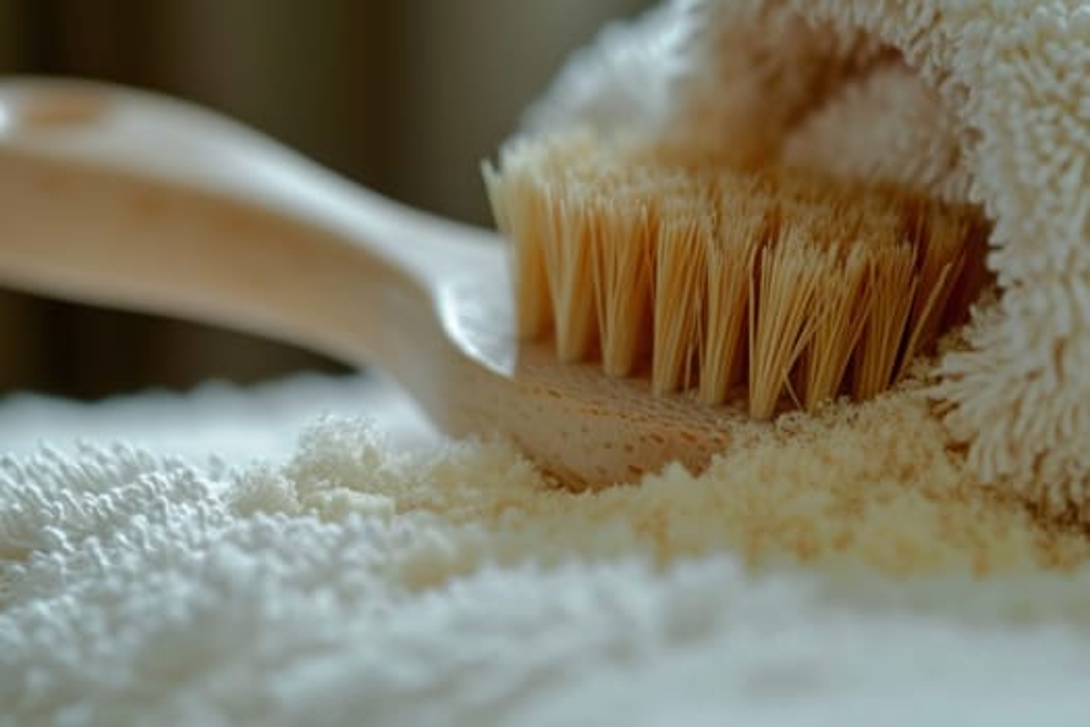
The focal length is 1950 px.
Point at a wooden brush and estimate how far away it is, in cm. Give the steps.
Position in the image: (729, 271)
Edge pixels: (501, 229), (966, 308)
Size in pixels = sqrt((966 - 501)^2 + (308 - 229)^2) = 472 px
Actual size: about 6.5 cm
Distance = focal length * actual size / size in pixels = 1950 * 6.5 / 472 = 26.9 cm
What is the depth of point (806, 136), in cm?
30.6
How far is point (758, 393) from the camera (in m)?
0.260
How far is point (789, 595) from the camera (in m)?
0.223
